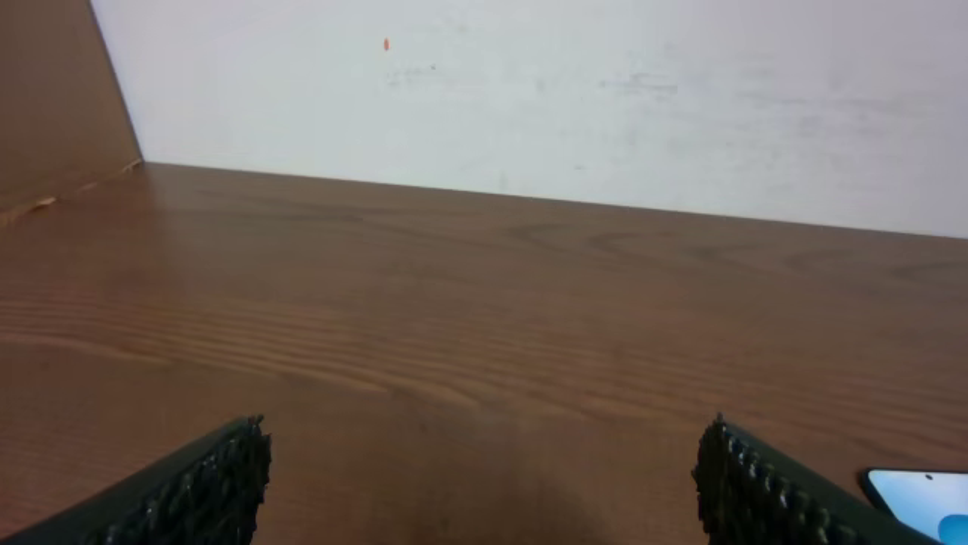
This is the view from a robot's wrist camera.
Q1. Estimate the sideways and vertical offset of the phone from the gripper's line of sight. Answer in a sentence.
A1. To point right at the phone, I need to shift 9.4 inches right and 6.1 inches down.

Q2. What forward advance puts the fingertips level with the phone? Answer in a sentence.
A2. For the fingertips to be even with the phone, the arm must advance 4.6 inches.

